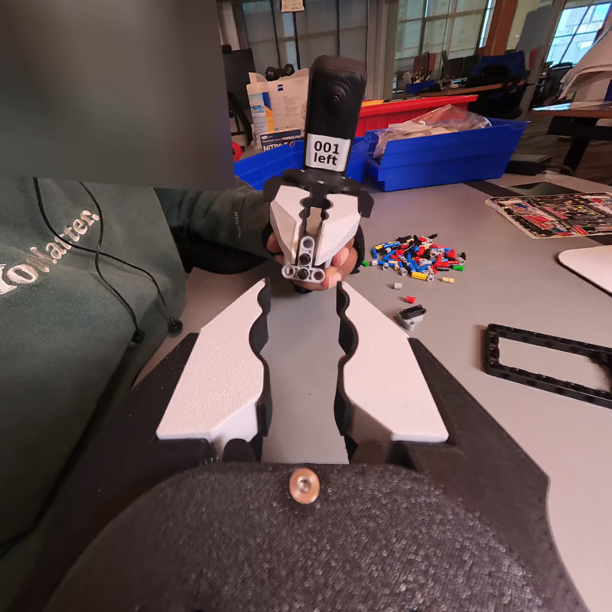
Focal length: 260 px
Depth-wise, which is further back, the surface at column 25, row 479 or the surface at column 106, row 253?
Answer: surface at column 106, row 253
The surface at column 604, row 286 farther than the surface at column 98, row 197 by in millimetres? Number only.
Answer: 39
Tell me the distance between the camera and the surface at column 250, row 283. (in millimetres) Number only.
Answer: 351
Along the viewing direction, how far away is the surface at column 114, row 495 in millimetres? Number only.
Answer: 51
How far from the camera would you say the surface at column 552, row 385 is in millimetres? Number only.
Answer: 185
how far between the surface at column 106, row 253 and the surface at column 98, row 197
(in millimetres) Number only.
Answer: 52
